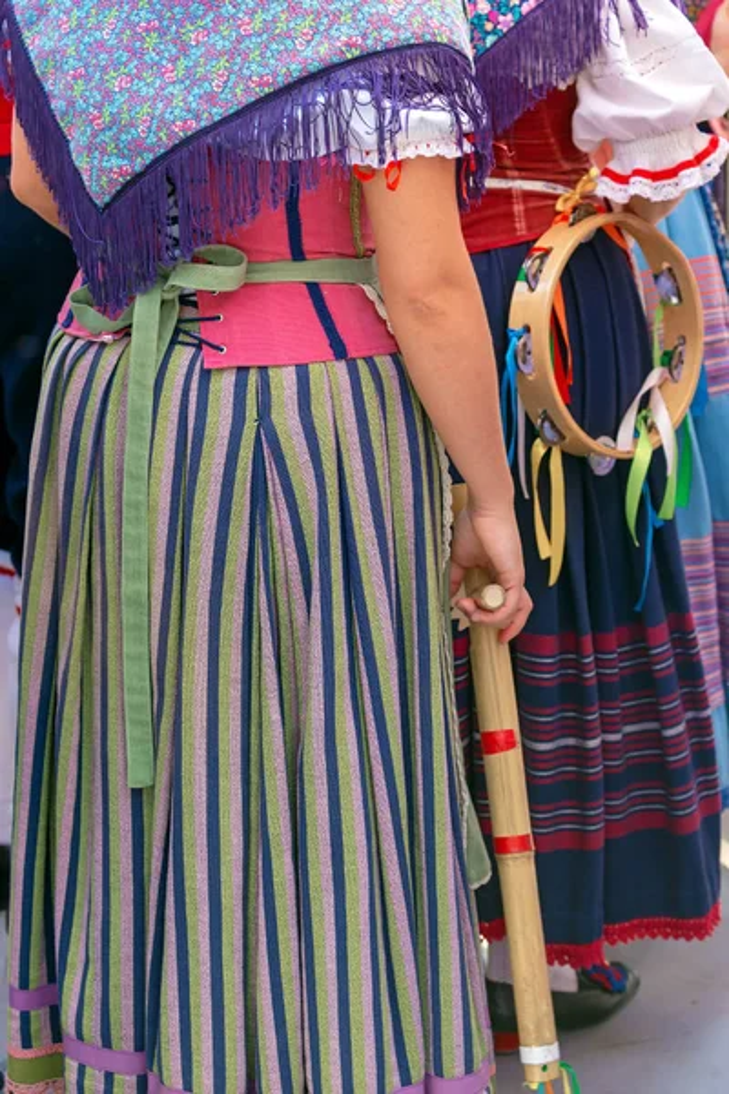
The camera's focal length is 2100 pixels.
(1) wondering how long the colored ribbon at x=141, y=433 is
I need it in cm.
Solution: 59.6 cm
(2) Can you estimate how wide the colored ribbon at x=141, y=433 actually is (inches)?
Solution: 1.1 in
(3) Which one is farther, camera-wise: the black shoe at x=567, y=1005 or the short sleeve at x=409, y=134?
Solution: the black shoe
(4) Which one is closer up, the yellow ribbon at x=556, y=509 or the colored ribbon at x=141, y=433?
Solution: the colored ribbon
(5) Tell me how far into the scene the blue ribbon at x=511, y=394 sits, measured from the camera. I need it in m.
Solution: 2.709 m
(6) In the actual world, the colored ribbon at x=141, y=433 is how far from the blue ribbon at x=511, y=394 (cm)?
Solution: 61.4 cm
